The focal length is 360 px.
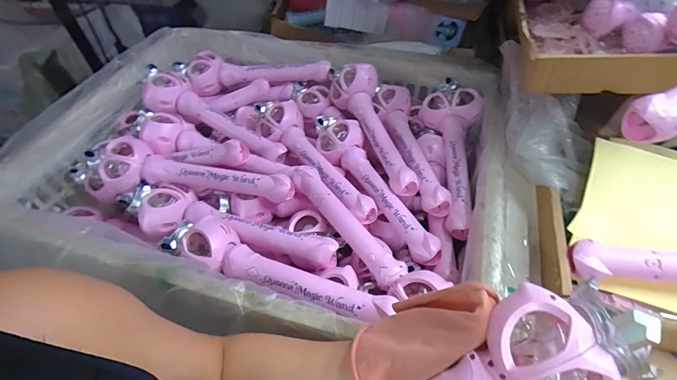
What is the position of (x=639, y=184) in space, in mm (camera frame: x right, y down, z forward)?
(409, -8, 488)

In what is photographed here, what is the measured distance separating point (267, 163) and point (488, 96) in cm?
45.5

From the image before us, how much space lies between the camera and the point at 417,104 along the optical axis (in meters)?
0.85

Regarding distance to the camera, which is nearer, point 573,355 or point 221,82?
point 573,355

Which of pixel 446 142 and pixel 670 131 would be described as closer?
pixel 670 131

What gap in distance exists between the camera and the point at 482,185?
1.846 feet

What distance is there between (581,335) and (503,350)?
0.05 meters

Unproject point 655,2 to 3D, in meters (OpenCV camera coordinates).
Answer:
(0.411, -0.244, 0.467)

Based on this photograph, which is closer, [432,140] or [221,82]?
[432,140]

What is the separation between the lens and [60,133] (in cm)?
61.9

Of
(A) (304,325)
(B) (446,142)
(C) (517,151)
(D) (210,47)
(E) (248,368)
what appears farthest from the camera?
(D) (210,47)

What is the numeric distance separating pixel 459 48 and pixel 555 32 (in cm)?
38.4

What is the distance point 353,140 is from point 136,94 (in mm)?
476

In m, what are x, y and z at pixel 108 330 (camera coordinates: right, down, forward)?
(-0.140, 0.085, 0.215)

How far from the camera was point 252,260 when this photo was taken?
0.51 m

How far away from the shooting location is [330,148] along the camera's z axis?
71.3 centimetres

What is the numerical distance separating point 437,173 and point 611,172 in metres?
0.27

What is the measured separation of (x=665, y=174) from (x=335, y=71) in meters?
0.60

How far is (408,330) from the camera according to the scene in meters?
0.34

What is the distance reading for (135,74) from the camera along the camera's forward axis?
2.540ft

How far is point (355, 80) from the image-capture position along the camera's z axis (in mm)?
748

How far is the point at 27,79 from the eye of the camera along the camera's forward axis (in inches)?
47.07

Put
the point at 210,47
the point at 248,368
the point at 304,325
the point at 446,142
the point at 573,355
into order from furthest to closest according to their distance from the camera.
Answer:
the point at 210,47
the point at 446,142
the point at 304,325
the point at 248,368
the point at 573,355
